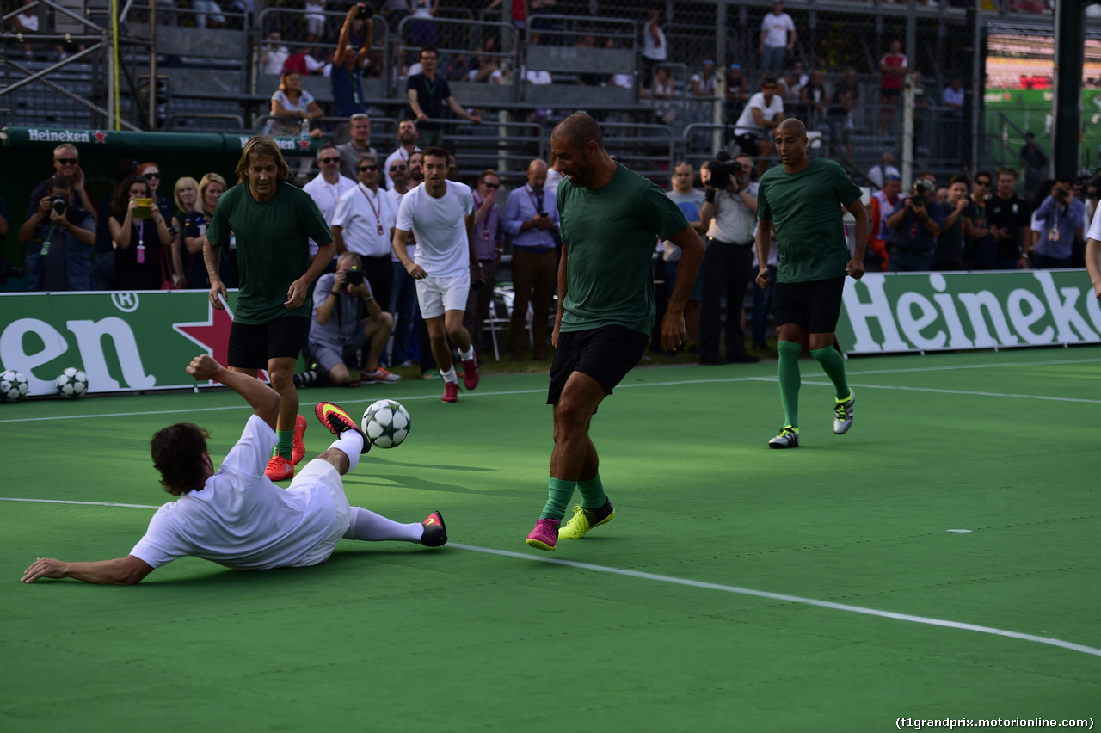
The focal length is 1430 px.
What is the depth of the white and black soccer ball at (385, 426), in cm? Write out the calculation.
Endpoints: (360, 424), (410, 424)
True size ~ 30.0 cm
Size in the image = 410 - 360 = 50 px
Depth = focal length * true size / size in the image = 1430 * 30.0 / 50 = 858.0 cm
